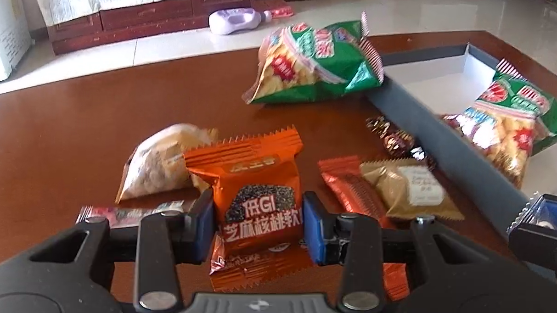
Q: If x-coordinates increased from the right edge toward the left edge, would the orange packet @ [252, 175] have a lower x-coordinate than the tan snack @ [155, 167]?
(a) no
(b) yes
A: b
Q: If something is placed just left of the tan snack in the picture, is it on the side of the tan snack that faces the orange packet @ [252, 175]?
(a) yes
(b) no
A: b
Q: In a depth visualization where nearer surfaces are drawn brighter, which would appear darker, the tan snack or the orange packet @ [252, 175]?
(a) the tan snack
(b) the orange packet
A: a
